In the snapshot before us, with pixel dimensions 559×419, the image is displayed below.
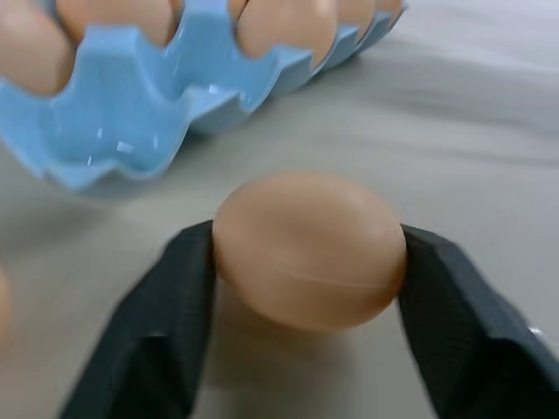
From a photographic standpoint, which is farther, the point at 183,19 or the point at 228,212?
the point at 183,19

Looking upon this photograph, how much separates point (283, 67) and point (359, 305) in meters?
0.102

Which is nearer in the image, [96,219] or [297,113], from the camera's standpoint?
[96,219]

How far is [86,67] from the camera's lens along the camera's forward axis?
117 millimetres

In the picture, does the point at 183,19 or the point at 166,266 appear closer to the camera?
the point at 166,266

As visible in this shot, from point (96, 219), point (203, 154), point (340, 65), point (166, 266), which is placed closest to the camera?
point (166, 266)

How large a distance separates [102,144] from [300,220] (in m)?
0.079

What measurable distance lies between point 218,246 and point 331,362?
4.1 cm

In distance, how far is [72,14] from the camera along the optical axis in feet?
0.404

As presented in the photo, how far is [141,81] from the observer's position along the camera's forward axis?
124 millimetres

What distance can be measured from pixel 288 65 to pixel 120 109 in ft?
0.223

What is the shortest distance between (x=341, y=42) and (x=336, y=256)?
0.438ft

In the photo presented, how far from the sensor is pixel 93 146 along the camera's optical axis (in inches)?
4.56

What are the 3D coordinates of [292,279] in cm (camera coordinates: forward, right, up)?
(7.9, 0.3, -1.6)

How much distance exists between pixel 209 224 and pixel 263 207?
0.060 ft

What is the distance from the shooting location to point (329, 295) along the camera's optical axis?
0.079 meters

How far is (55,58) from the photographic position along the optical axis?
11.4 centimetres

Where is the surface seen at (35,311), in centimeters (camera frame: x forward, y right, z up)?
(8.8, -6.3, -2.6)

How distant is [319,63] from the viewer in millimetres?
162

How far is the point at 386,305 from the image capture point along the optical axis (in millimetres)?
84

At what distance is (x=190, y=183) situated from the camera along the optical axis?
0.128 metres

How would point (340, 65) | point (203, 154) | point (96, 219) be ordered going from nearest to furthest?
point (96, 219)
point (203, 154)
point (340, 65)

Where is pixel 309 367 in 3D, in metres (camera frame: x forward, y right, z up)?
(0.086, 0.008, -0.040)
